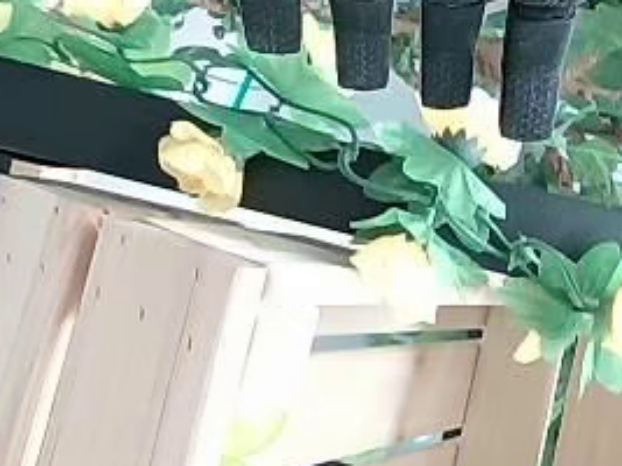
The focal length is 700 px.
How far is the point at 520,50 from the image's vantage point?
0.147 meters

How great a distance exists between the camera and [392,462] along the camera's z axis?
46.0 cm

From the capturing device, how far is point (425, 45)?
0.151 m

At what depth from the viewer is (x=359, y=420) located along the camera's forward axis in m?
0.433
